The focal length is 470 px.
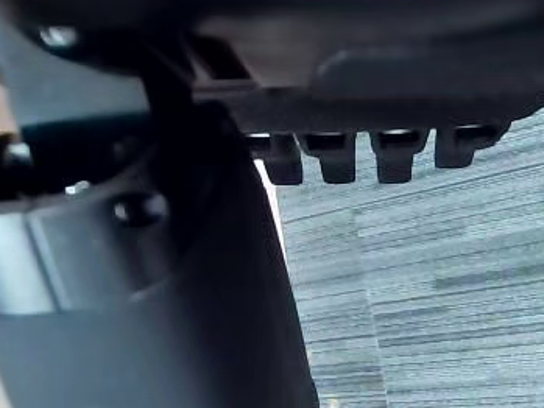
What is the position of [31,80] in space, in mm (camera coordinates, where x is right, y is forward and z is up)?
(-25, 55, 13)

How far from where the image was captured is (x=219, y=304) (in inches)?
2.41

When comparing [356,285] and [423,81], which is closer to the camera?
[423,81]

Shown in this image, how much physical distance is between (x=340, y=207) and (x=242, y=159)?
59.0 centimetres

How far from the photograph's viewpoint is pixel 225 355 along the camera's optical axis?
0.204 ft

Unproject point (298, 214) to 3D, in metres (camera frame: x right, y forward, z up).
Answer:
(0.039, 0.681, -0.015)

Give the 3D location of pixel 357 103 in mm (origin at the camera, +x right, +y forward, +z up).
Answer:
(14, 74, 16)

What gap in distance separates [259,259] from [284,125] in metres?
0.022

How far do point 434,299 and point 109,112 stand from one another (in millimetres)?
588

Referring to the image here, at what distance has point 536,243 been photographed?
20.68 inches

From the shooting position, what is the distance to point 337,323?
0.644 m

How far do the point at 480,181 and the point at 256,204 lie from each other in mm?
556

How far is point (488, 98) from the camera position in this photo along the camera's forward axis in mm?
69

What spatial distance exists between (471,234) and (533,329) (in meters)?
0.138

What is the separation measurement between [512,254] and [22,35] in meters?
0.584

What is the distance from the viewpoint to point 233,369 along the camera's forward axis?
0.063 metres

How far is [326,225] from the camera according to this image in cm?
66.0

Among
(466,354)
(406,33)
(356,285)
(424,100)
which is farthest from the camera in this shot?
(356,285)

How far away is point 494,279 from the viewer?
54.6 centimetres

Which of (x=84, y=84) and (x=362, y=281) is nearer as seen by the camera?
(x=84, y=84)

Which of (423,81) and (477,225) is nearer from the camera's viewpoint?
(423,81)

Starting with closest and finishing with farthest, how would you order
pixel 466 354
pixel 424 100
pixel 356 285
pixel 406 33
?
pixel 406 33 < pixel 424 100 < pixel 466 354 < pixel 356 285

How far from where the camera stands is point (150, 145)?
0.181 feet
